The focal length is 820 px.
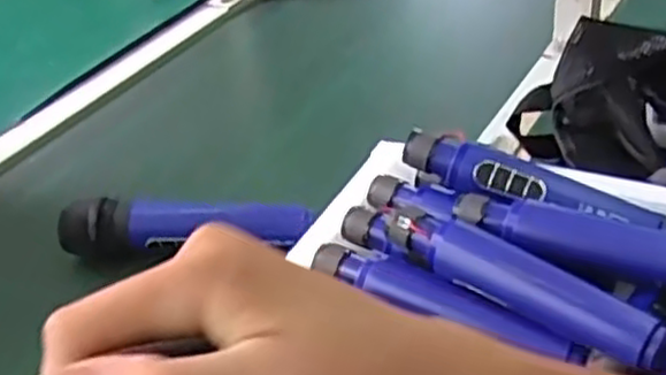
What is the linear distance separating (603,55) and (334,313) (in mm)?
536

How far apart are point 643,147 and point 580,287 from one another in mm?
248

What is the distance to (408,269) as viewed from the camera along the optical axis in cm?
53.7

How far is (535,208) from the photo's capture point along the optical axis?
53.3 centimetres

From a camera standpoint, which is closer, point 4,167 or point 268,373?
point 268,373

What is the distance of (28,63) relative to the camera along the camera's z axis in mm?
997

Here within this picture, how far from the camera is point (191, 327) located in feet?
0.743

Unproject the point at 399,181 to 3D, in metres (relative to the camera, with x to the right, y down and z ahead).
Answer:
(0.052, -0.004, 0.629)

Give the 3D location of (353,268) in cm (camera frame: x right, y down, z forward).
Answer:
(1.4, 5.5, 55.2)

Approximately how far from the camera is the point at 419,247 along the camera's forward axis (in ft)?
1.744

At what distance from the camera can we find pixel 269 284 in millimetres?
237

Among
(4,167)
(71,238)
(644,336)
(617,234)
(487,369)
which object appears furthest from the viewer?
(4,167)

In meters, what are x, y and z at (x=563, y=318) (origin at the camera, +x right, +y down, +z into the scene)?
(0.134, 0.076, 0.468)

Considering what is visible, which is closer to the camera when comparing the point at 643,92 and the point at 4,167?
the point at 643,92

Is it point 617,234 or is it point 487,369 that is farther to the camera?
point 617,234

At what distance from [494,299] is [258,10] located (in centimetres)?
65.6

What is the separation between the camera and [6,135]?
0.862 meters

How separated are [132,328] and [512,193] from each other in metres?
0.384

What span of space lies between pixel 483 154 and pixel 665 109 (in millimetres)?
212

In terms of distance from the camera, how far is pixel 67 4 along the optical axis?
3.730 feet

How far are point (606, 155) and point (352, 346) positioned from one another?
0.503 metres

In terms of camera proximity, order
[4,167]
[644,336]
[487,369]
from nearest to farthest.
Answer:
[487,369] < [644,336] < [4,167]

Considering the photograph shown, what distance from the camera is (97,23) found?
3.614 feet
